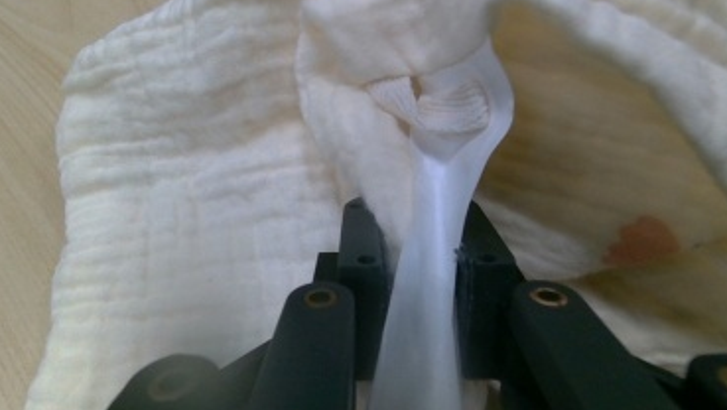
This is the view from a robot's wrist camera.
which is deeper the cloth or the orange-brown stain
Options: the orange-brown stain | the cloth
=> the cloth
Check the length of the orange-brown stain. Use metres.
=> 0.014 metres
